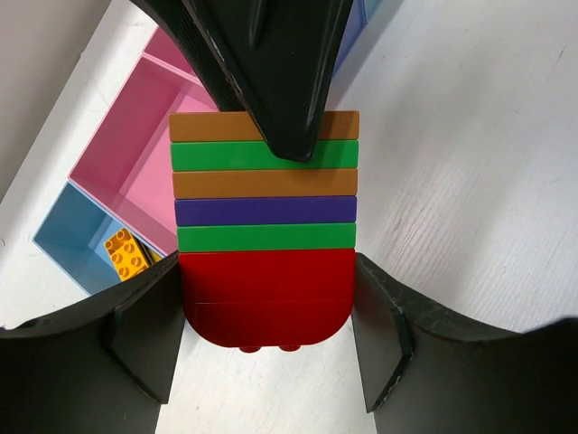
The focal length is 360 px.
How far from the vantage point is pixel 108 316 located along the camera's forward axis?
0.264ft

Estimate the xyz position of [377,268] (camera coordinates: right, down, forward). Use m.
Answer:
(0.032, 0.017, 0.121)

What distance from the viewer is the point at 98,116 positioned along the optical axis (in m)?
0.465

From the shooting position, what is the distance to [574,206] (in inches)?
11.07

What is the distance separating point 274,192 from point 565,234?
0.916 feet

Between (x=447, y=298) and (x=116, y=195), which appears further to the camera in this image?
(x=116, y=195)

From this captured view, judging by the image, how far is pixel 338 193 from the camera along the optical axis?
0.123m

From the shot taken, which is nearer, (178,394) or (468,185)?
(468,185)

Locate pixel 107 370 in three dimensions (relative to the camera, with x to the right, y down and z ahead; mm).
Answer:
(-39, 33, 78)

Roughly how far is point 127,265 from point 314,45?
0.301 m

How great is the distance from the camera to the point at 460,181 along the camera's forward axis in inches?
12.27

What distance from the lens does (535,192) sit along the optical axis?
0.292 meters

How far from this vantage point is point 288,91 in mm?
101

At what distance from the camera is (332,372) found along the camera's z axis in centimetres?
31.6

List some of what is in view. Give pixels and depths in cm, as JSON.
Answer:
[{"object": "yellow-orange lego", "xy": [127, 254], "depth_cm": 34.1}]

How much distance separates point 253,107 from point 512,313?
0.285 metres

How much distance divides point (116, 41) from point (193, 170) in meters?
0.469

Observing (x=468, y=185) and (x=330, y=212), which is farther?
(x=468, y=185)
